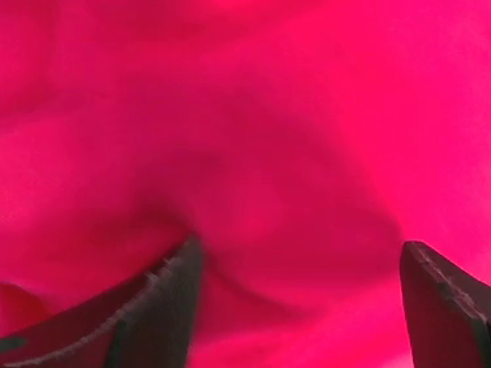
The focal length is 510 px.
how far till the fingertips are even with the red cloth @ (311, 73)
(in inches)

1.3 inches

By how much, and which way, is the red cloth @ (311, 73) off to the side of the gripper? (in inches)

right: 0.1 inches

